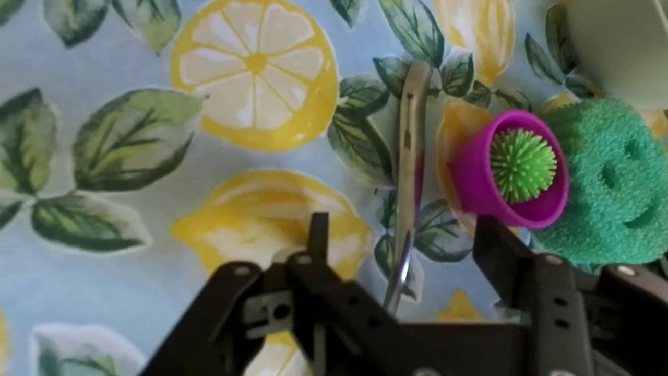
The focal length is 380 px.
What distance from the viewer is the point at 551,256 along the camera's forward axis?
124 mm

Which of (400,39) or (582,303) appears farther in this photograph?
(400,39)

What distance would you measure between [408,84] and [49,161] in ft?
0.534

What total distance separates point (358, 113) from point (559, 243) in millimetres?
134

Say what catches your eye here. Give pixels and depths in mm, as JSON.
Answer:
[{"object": "green sponge", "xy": [600, 183], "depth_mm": 200}, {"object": "magenta cup", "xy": [472, 178], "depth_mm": 189}, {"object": "spiky green ball", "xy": [523, 166], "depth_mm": 190}]

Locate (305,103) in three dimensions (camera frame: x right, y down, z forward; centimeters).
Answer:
(-1.4, -4.0, 17.8)

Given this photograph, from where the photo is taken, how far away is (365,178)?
186 mm

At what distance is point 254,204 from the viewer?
161 mm

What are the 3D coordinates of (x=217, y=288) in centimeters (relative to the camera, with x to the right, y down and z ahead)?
(-3.3, 2.8, 10.6)

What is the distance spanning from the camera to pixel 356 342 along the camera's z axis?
8.1cm

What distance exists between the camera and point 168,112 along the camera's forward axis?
0.152 m

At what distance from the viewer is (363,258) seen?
0.588 ft

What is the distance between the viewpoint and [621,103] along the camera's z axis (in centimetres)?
22.5

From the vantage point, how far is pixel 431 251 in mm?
196

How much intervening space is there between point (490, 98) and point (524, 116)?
0.042m

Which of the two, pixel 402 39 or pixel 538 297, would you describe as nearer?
pixel 538 297

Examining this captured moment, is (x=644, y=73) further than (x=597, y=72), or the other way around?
(x=597, y=72)

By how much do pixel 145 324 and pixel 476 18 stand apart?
243 mm
